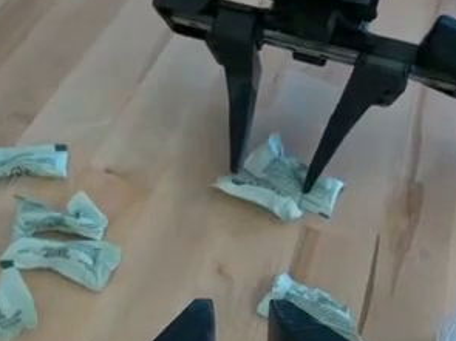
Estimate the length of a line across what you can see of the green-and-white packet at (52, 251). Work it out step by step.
Real span ≈ 4.9 cm
Edges: (17, 241), (113, 270)
Span in the image = √((113 - 17)² + (270 - 241)²) = 100 px
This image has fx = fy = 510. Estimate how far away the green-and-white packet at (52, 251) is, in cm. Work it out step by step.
Distance from the camera = focal length · real span / span in the image = 510 · 4.9 / 100 = 25.0 cm
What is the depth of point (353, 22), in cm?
26.7
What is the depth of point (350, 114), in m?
0.275
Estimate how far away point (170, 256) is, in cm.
27.3
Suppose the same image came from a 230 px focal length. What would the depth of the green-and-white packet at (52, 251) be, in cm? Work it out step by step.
Distance from the camera = focal length · real span / span in the image = 230 · 4.9 / 100 = 11.3 cm
